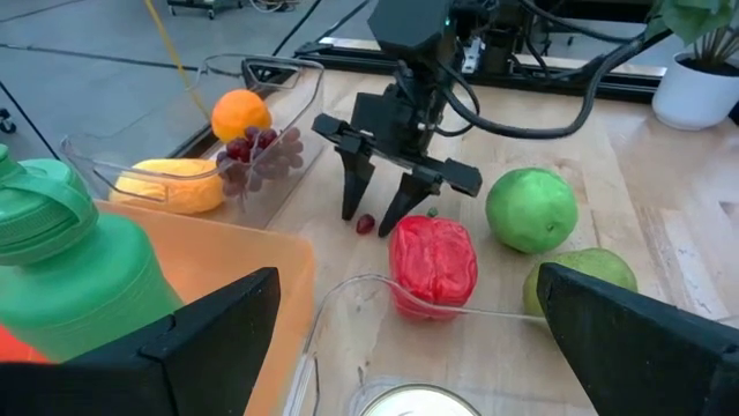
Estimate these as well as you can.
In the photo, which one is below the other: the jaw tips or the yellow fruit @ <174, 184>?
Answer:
The jaw tips
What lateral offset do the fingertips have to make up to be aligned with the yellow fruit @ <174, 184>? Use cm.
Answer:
18.3 left
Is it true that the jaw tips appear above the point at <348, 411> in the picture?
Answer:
Yes
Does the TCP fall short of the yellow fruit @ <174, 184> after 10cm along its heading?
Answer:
Yes
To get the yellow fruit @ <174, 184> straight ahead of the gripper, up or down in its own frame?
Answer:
down
